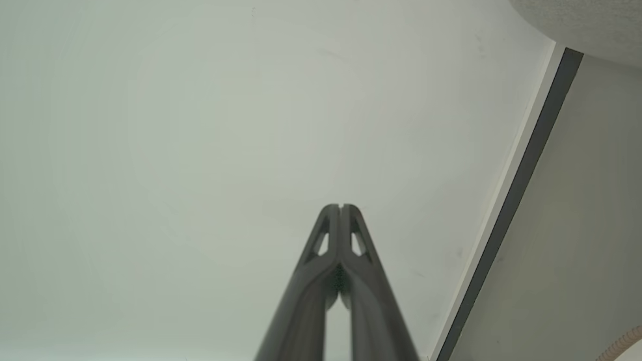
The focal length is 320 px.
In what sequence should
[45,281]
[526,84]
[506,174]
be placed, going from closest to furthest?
1. [526,84]
2. [506,174]
3. [45,281]

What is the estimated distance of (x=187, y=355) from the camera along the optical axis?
3.258ft

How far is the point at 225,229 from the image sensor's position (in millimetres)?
757

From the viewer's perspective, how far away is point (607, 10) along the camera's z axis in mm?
197

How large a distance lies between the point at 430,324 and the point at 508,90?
0.699 m

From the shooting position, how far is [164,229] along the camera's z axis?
0.757 metres

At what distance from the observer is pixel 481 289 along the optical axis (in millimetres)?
838

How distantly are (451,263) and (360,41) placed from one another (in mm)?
592

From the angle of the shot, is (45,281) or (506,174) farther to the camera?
(45,281)

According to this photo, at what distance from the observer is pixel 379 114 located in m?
0.619

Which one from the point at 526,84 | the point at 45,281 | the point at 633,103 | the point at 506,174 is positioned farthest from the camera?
the point at 45,281

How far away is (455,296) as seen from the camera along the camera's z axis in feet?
2.835

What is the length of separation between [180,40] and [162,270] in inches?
21.88

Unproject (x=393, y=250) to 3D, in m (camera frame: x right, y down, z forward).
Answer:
(0.182, 0.175, 0.786)

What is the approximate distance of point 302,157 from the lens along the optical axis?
66.6 centimetres

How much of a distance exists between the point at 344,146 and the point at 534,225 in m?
0.455

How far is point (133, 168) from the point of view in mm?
680

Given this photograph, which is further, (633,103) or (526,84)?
(526,84)

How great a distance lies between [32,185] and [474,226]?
3.262ft

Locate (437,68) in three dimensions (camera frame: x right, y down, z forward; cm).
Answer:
(21.3, -20.6, 57.6)

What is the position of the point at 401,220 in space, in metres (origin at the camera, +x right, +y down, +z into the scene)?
(0.190, 0.095, 0.742)

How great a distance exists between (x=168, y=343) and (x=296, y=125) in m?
0.795
